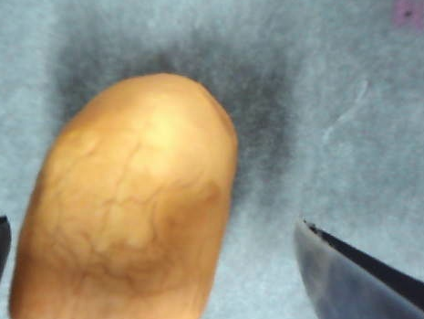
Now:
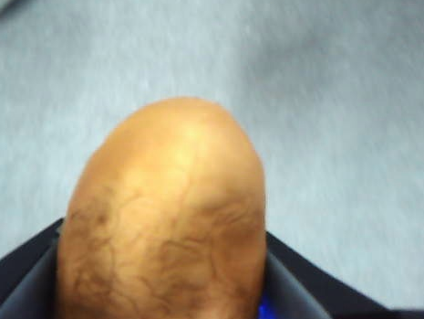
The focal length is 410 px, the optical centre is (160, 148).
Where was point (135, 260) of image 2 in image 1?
moved
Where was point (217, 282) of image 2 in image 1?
moved
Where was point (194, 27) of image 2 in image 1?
hidden
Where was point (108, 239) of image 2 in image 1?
moved
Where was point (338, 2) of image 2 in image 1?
out of view
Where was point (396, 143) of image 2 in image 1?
out of view
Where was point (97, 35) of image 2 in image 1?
[39, 158]
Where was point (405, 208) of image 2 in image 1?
out of view
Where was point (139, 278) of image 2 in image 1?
moved
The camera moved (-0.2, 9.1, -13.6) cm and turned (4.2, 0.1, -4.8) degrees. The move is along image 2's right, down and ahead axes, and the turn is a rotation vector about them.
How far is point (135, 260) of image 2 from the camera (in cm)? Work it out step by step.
Match in image 1: it moved, so can't triangulate
Estimated depth ≈ 8.4 cm
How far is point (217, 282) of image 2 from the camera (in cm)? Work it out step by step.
Match in image 1: it moved, so can't triangulate
Estimated depth ≈ 8.8 cm
